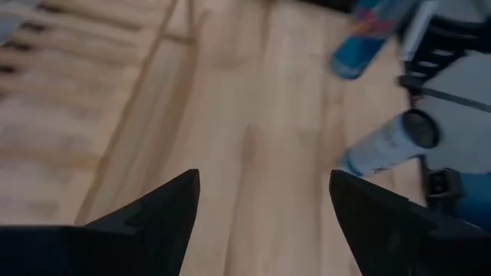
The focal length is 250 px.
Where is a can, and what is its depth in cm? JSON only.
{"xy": [406, 137], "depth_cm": 29.1}
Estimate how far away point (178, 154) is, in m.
0.390
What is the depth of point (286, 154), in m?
0.427
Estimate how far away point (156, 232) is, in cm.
6.4
